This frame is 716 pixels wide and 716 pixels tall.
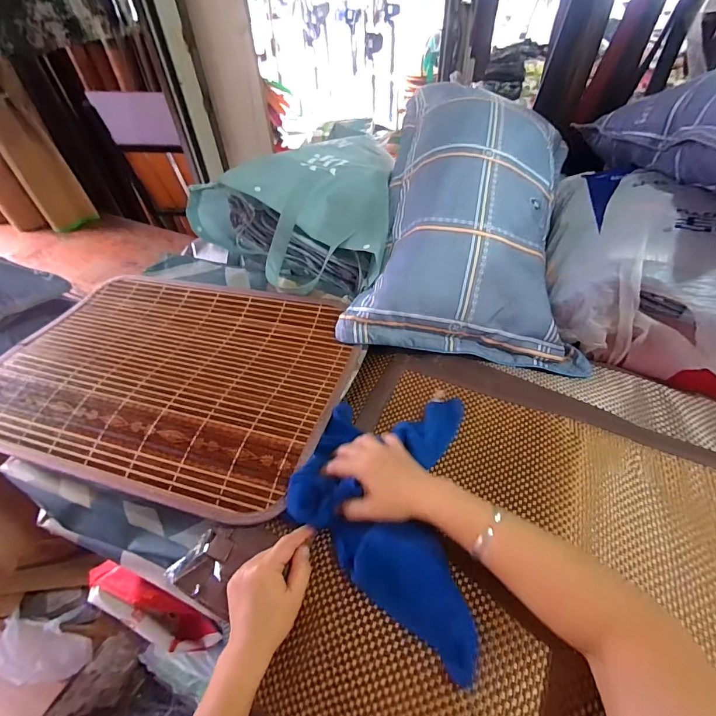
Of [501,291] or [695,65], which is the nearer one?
[501,291]

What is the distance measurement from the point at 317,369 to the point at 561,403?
0.378 meters

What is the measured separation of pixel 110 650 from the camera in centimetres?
105.4

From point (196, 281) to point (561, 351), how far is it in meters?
0.695

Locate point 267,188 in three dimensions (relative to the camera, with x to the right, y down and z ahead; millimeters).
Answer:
(-165, -309, 708)

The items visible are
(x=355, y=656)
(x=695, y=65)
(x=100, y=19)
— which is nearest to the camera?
(x=355, y=656)

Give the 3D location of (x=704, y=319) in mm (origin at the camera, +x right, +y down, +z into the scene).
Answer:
(455, -50, 510)

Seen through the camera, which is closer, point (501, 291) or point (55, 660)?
point (501, 291)

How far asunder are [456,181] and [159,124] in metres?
1.229

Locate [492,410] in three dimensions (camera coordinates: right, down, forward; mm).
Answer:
(199, 79, 578)

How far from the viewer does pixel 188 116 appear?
100.9cm

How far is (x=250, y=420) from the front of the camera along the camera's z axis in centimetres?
54.4

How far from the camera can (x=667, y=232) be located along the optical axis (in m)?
0.533

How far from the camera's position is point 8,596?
3.313 feet

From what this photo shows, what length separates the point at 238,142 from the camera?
110.4 centimetres

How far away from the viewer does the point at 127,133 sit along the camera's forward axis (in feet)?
4.461

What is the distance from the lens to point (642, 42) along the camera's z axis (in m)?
0.793

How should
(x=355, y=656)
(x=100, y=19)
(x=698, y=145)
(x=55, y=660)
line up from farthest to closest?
(x=100, y=19), (x=55, y=660), (x=698, y=145), (x=355, y=656)

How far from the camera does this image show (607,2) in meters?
0.758

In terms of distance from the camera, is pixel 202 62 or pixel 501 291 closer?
pixel 501 291

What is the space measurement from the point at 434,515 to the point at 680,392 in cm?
47.8

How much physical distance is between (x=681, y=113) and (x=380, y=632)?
0.921 metres

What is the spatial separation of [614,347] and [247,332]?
0.614 meters
